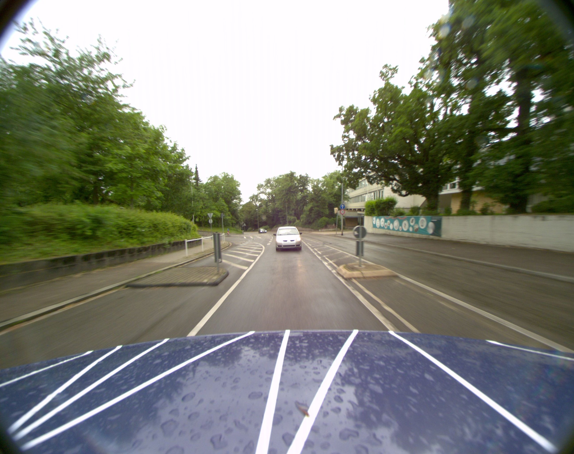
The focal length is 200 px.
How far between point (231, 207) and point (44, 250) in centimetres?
5139

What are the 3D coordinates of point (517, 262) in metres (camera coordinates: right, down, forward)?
(7.94, 1.16, 6.99)

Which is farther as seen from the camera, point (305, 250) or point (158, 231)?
point (305, 250)

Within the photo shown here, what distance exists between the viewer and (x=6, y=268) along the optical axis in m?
5.08

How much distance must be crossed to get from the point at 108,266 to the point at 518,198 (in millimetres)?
18541

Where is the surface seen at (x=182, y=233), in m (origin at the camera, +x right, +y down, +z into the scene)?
(-7.83, 0.32, 14.93)

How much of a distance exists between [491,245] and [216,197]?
5515 centimetres

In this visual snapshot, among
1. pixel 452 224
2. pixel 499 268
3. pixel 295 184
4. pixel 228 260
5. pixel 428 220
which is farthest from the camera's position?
pixel 295 184

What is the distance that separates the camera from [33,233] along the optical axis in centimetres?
633

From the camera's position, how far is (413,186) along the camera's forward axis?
647 inches

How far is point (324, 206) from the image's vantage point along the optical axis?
43.2 metres

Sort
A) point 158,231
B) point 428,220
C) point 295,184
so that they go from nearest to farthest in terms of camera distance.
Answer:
point 158,231 < point 428,220 < point 295,184

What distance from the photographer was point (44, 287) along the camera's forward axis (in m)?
5.64

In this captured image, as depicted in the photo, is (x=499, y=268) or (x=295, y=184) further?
(x=295, y=184)

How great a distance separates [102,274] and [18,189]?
3273 millimetres

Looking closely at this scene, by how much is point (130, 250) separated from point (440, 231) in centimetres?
1832

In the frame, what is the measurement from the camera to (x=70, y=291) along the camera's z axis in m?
5.33

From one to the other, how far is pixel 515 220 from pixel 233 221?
2185 inches

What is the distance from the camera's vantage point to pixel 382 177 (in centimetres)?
1746

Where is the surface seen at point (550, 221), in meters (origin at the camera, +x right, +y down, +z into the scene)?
(10.38, -0.32, 7.98)

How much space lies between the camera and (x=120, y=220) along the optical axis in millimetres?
9748

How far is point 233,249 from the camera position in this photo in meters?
15.5

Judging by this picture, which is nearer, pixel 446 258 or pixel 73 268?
pixel 73 268
